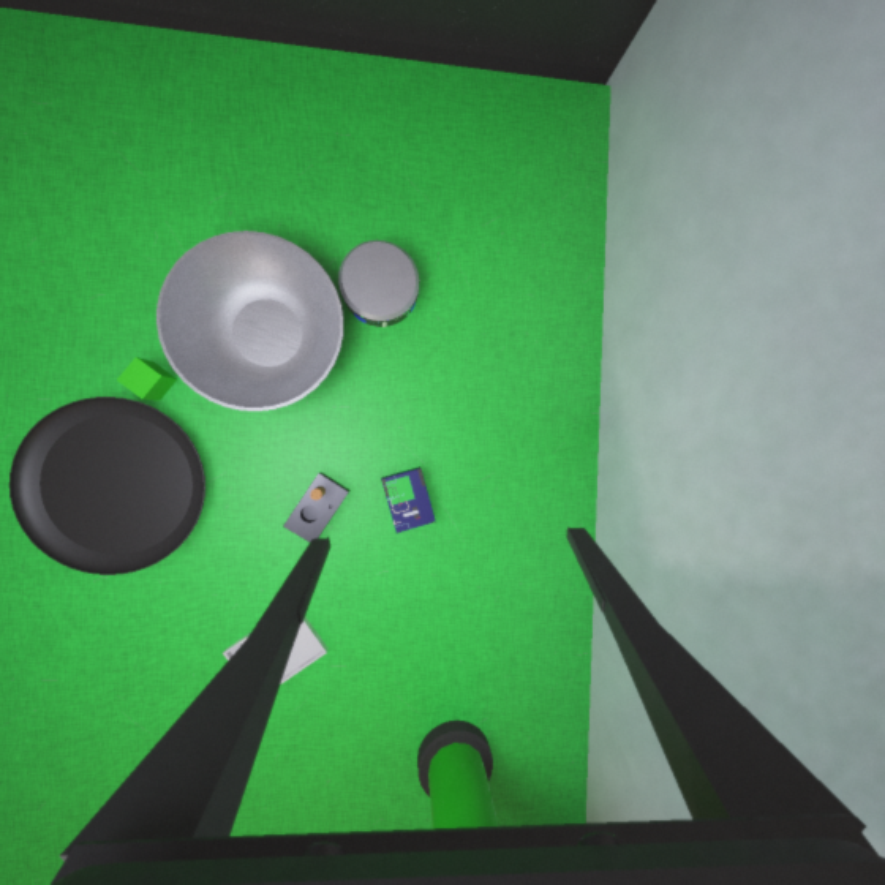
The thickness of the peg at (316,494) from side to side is 0.012 m.
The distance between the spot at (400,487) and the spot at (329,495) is 0.079 m.
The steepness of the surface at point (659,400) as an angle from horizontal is 90 degrees.
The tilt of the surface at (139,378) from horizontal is 0 degrees.
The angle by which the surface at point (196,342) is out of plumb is 43 degrees.
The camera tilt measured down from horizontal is 83 degrees.
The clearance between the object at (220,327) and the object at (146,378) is 0.028 m.
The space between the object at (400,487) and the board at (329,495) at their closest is 0.038 m.
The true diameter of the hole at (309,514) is 0.020 m.
